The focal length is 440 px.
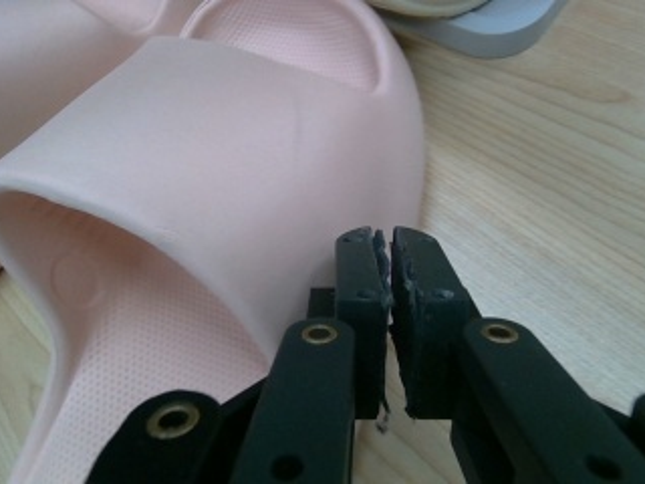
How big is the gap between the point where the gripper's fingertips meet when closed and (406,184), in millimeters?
39

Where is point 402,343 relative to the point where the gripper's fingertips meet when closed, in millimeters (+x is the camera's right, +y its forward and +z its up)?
(0, -29, -13)

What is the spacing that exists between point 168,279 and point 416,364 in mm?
98

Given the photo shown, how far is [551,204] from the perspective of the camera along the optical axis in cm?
14.6

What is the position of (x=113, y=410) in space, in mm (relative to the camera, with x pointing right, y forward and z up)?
(-69, 149, -56)

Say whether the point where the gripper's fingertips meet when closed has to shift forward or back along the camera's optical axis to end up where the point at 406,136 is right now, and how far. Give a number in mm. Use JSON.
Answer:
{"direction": "forward", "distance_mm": 27}

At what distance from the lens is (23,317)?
186 millimetres

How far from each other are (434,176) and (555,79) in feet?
0.202

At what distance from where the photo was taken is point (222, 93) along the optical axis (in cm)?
9.8

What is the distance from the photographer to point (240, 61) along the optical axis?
0.362 ft

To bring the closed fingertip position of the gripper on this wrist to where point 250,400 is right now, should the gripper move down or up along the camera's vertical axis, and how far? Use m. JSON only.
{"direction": "down", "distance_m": 0.017}

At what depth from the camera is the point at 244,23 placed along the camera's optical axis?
0.170 m

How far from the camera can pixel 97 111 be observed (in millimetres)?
92

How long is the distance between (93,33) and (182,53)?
0.082 metres

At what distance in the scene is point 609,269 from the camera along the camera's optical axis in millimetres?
134

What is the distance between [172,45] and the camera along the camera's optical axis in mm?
114

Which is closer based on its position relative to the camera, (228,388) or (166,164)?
(166,164)

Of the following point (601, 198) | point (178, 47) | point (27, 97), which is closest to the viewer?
point (178, 47)

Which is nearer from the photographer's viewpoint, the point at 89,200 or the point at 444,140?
the point at 89,200

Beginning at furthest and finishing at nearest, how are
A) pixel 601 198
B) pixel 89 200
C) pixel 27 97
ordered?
pixel 27 97 > pixel 601 198 > pixel 89 200

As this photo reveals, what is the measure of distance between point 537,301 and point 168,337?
0.404ft

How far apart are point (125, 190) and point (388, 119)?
79mm

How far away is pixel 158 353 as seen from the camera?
152mm

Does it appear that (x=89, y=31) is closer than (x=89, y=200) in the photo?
No

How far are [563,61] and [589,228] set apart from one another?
72 millimetres

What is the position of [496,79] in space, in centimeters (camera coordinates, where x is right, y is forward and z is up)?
(7.0, 17.0, 6.5)

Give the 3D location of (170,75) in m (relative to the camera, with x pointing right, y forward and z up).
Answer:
(-0.034, 0.101, 0.038)
